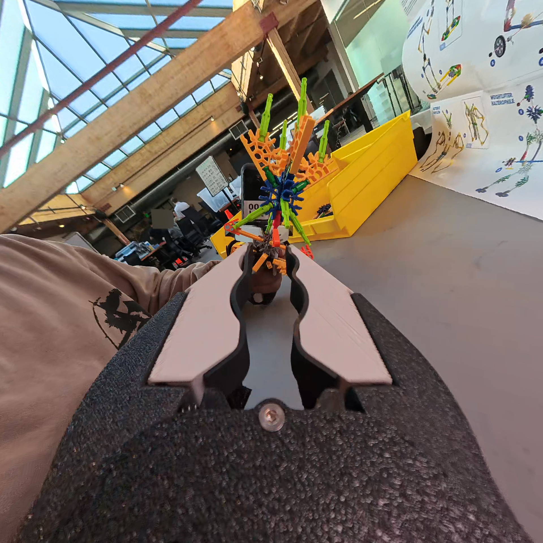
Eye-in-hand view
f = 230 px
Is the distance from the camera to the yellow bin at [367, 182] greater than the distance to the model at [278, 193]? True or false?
True.
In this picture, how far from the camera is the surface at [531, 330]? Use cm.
14.6
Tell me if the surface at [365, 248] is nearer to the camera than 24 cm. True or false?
False.
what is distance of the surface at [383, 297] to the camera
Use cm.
24.2
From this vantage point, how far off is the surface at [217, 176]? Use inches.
89.2
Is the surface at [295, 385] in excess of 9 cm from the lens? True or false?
True.
